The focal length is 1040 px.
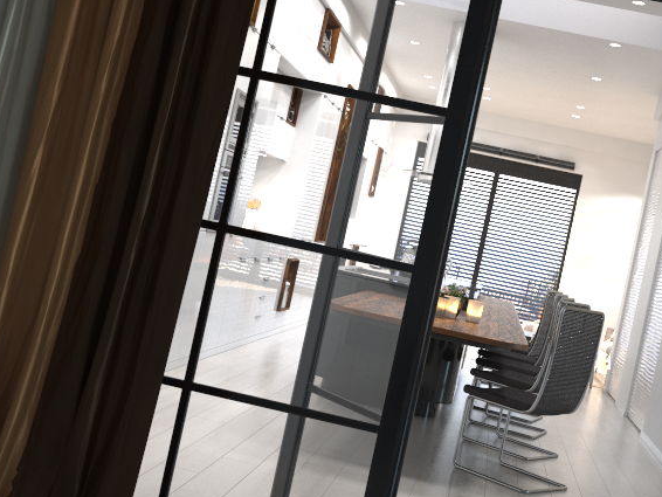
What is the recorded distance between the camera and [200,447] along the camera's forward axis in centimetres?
342

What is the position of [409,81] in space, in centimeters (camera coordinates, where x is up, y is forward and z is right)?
(54, 332, 25)

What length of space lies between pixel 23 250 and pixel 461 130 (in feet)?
4.54

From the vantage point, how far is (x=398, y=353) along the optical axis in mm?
3310

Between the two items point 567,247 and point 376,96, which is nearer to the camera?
point 376,96

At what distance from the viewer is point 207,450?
342cm

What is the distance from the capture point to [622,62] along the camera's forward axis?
32.9ft

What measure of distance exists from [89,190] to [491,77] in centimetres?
998

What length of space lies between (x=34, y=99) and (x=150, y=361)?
2.95 feet

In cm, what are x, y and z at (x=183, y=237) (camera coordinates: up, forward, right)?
(3, 301, -42)

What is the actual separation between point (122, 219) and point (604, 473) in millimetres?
4367

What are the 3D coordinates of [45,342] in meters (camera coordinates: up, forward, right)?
(-0.27, 3.15, -0.84)

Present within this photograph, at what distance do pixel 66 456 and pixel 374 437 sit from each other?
934 mm

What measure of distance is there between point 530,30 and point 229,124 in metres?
6.75

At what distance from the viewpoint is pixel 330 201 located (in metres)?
3.36

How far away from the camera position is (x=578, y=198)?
15.5 metres

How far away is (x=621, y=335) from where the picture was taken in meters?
11.0

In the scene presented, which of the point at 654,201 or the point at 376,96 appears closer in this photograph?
the point at 376,96

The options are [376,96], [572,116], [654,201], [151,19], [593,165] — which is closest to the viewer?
[151,19]

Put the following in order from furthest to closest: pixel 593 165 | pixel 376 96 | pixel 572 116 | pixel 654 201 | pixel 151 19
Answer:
pixel 593 165 → pixel 572 116 → pixel 654 201 → pixel 376 96 → pixel 151 19

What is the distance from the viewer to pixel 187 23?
10.0ft

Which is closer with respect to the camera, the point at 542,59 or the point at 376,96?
the point at 376,96

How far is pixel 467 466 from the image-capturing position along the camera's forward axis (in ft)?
19.3
